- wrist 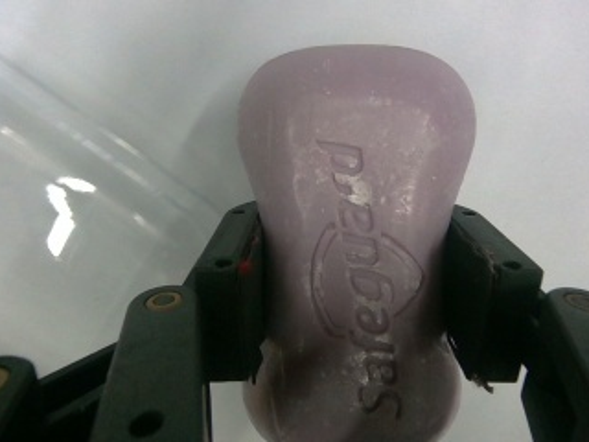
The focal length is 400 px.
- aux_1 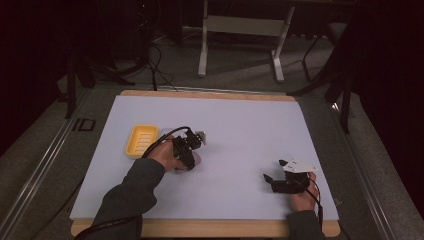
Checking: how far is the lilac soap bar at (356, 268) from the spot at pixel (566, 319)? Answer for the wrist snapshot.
3.4 cm.

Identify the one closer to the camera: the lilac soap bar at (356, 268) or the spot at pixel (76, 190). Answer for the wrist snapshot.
The lilac soap bar at (356, 268).

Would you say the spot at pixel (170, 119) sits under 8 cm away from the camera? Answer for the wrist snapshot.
No.

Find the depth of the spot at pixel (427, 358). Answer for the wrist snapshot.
7.6 cm.

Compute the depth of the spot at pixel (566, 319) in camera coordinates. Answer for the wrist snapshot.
6.0 cm.

